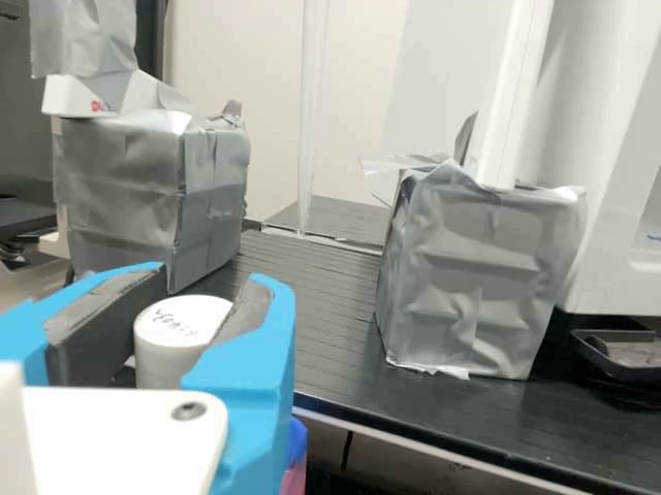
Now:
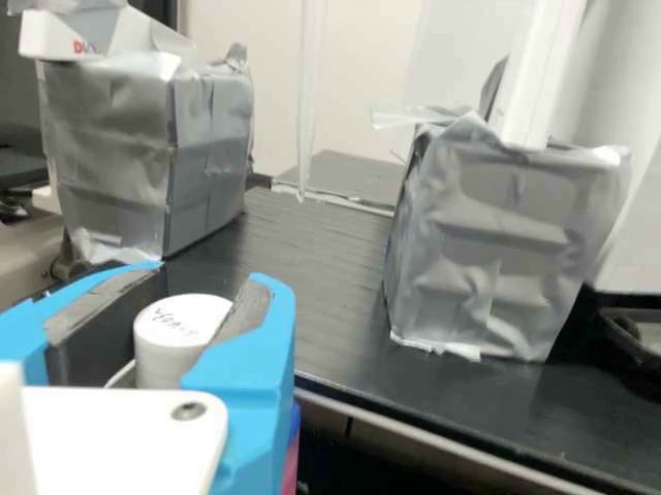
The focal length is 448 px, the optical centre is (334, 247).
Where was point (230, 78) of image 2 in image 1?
[231, 132]
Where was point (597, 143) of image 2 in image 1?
[557, 184]
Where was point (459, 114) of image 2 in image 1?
[438, 162]
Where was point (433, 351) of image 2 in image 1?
[426, 372]
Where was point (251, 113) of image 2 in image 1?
[248, 162]
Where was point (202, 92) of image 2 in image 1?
[208, 144]
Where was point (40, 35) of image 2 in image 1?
[63, 96]
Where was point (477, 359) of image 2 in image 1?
[466, 378]
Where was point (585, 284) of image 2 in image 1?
[556, 306]
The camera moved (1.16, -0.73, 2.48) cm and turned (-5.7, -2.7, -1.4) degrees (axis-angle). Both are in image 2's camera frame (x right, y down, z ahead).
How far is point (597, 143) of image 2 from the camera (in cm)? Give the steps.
Match in image 1: (557, 184)
Lens distortion: small
Corrected for the turn = (557, 184) rotated by (5.7, 2.7, 1.4) degrees = (591, 142)
Disparity in x = 591 - 597 = -6 px, too small to triangulate
Estimated depth ~ 24.9 cm
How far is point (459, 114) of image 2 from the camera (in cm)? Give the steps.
Match in image 1: (438, 162)
Lens distortion: small
Corrected for the turn = (438, 162) rotated by (5.7, 2.7, 1.4) degrees = (466, 116)
Disparity in x = 466 - 459 = 7 px, too small to triangulate
Estimated depth ~ 27.7 cm
